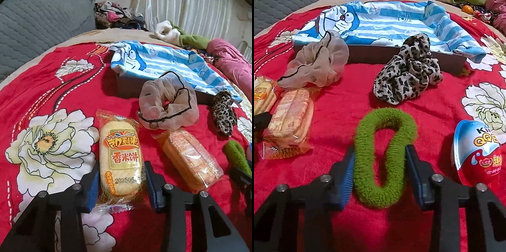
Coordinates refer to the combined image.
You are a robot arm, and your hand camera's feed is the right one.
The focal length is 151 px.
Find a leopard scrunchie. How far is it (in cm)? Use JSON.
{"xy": [408, 68], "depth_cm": 16.2}
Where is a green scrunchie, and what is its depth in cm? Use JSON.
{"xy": [383, 155], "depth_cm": 12.6}
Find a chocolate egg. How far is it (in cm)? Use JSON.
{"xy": [478, 152], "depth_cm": 9.6}
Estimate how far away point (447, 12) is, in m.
0.377
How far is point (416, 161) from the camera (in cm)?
9.6
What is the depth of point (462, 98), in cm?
18.2
